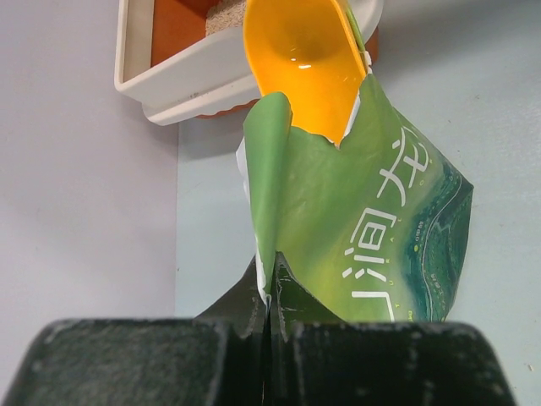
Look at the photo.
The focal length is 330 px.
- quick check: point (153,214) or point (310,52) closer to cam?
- point (310,52)
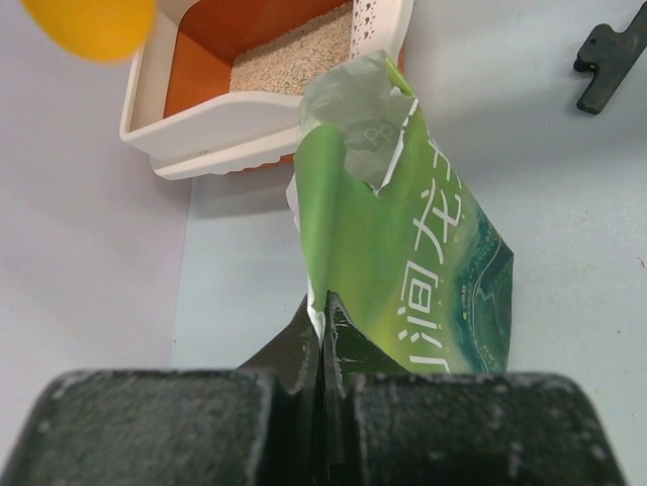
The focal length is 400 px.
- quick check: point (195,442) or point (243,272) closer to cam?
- point (195,442)
